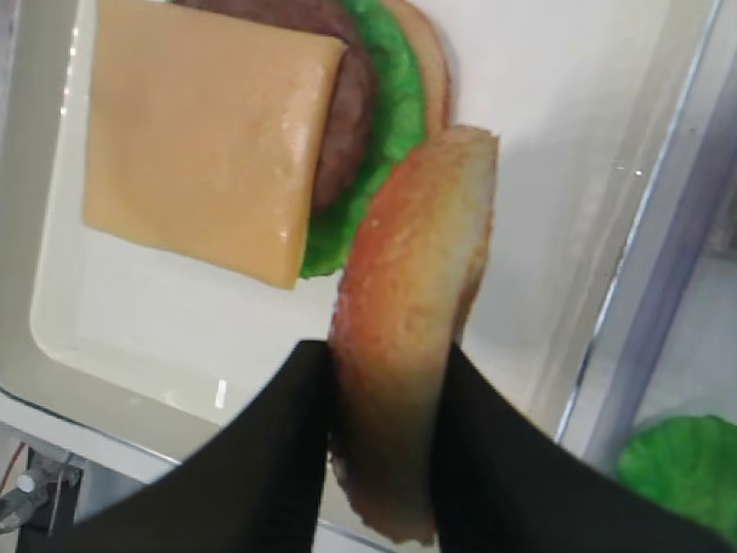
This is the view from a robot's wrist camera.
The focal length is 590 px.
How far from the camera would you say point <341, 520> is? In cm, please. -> About 25.1 cm
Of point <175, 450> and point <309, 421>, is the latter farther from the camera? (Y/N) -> N
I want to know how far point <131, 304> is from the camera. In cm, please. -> About 28.6 cm
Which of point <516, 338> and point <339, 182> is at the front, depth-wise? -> Point <339, 182>
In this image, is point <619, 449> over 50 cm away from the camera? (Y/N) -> N
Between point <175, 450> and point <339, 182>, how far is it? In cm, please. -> About 14.4 cm
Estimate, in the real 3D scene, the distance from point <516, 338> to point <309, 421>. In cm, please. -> About 16.8 cm
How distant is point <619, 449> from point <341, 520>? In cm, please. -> About 11.5 cm
